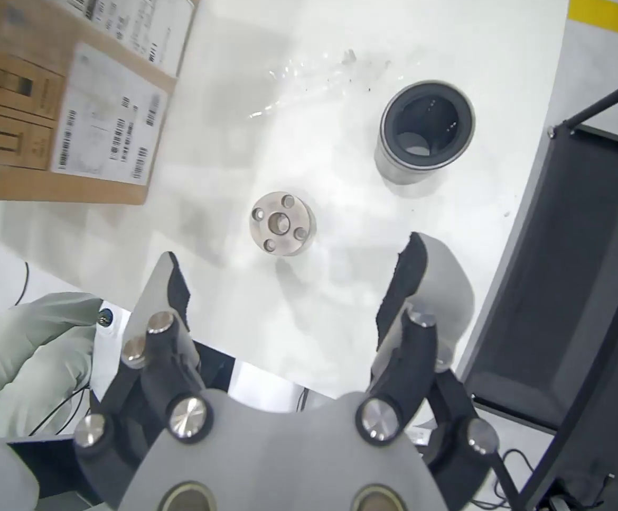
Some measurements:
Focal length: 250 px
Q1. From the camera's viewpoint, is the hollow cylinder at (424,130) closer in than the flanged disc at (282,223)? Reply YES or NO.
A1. YES

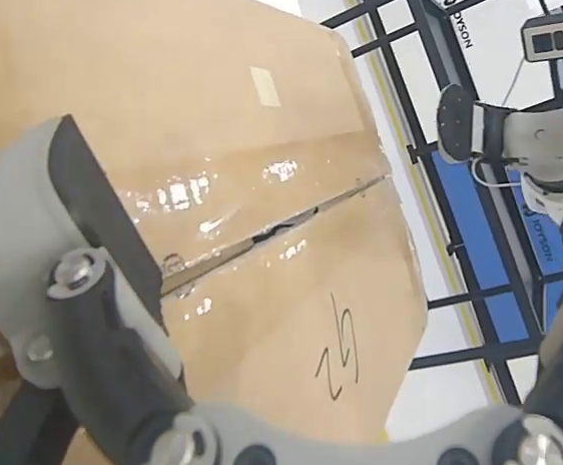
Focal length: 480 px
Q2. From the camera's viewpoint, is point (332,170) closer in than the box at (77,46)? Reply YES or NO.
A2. NO

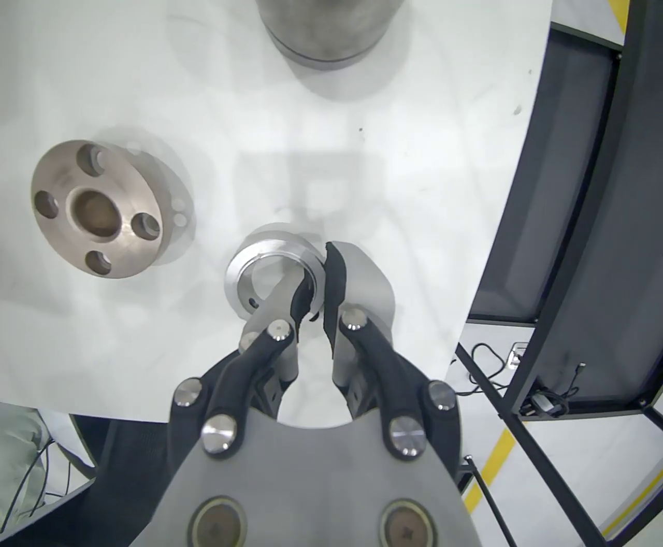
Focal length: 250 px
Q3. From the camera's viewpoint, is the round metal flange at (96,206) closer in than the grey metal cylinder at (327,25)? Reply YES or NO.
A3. NO

